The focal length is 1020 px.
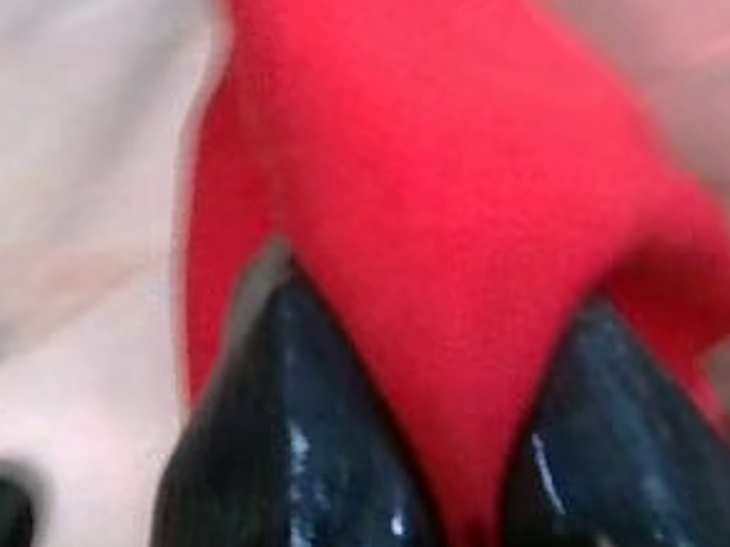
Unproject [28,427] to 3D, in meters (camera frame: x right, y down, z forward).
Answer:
(-0.252, 0.114, 0.731)

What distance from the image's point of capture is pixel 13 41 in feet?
2.749

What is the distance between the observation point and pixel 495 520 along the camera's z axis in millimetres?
58

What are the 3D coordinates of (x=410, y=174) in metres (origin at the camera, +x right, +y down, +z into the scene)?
(0.003, -0.007, 0.067)

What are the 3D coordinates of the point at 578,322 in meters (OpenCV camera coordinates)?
(0.013, 0.003, 0.061)

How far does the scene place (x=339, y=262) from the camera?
63 millimetres

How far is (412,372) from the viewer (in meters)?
0.059

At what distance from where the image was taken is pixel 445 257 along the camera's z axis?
0.062 m

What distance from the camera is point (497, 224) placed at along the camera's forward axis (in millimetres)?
65

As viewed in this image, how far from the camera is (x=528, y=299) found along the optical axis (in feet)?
0.201

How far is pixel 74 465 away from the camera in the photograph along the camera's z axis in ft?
2.365

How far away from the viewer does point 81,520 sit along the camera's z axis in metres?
0.708
